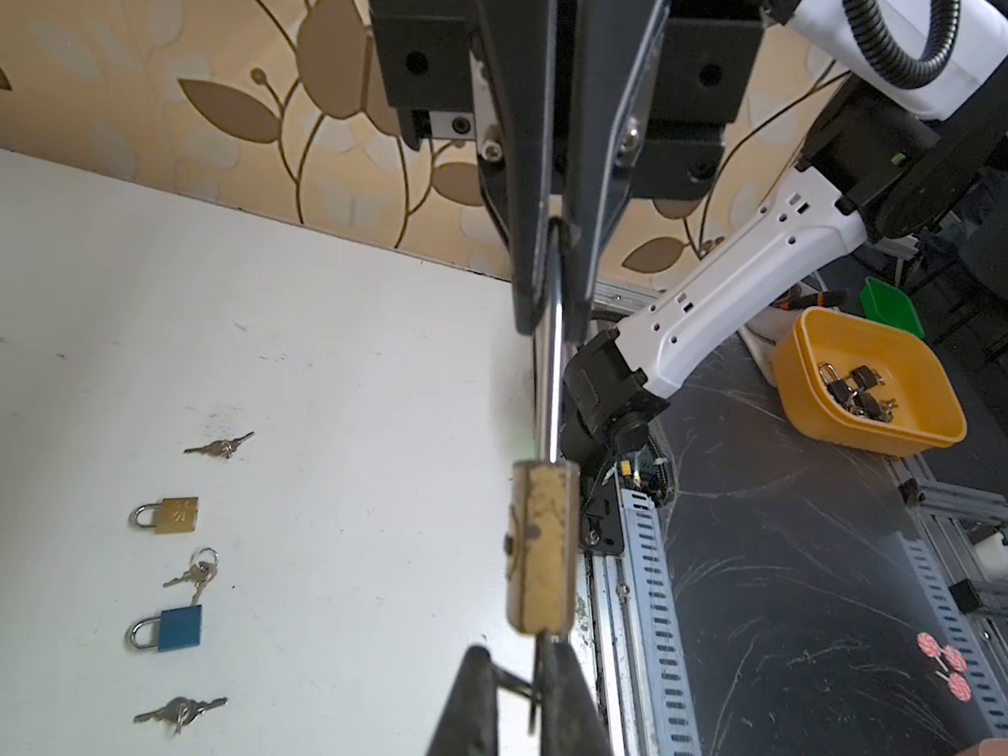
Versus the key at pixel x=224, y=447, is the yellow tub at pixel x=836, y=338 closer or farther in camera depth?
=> farther
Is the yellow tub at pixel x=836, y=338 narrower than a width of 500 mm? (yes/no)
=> yes
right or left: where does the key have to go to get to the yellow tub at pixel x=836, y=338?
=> right
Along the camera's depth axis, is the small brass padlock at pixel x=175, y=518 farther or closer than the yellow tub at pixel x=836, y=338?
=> closer
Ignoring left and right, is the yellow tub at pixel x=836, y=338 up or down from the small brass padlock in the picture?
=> up
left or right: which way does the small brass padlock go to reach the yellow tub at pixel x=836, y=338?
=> right
